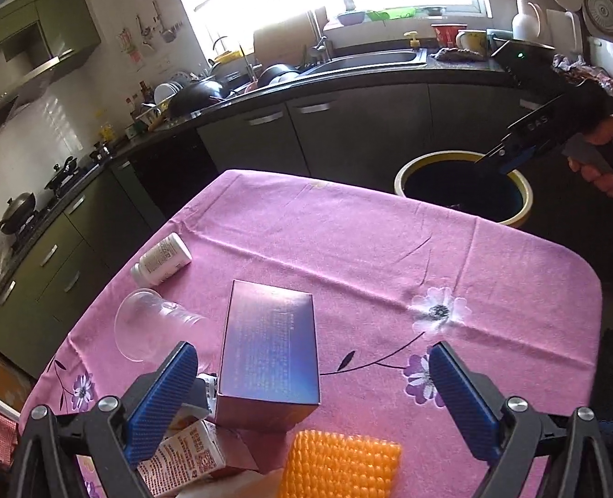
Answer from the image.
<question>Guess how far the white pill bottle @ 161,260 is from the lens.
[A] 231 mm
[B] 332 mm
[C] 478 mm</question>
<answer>B</answer>
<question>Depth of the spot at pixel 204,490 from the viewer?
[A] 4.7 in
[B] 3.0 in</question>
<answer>A</answer>
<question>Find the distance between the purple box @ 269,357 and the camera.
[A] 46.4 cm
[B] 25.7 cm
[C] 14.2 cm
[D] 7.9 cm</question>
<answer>C</answer>
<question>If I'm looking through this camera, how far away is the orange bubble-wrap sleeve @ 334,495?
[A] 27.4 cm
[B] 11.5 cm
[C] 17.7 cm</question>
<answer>B</answer>
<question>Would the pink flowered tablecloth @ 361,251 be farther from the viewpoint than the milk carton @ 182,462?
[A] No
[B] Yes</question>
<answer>B</answer>
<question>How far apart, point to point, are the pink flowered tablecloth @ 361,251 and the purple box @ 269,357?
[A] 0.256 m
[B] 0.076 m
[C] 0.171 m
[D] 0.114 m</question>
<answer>C</answer>
